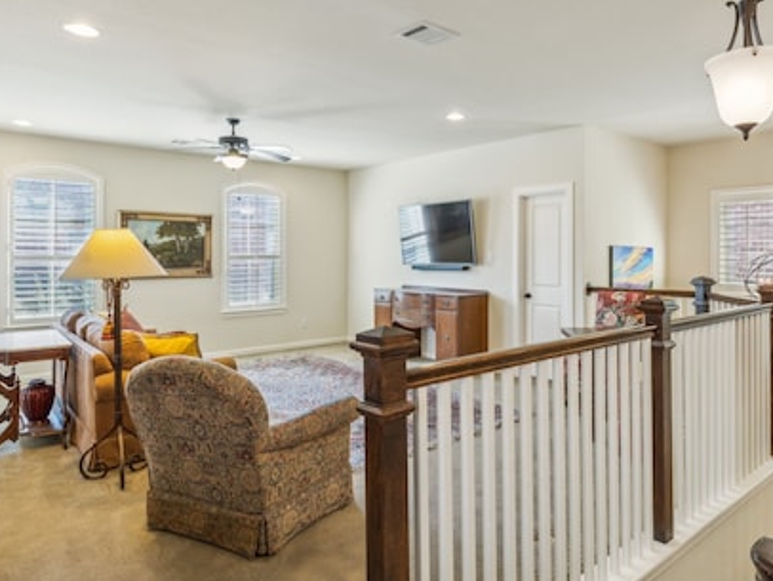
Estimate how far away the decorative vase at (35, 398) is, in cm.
424.6
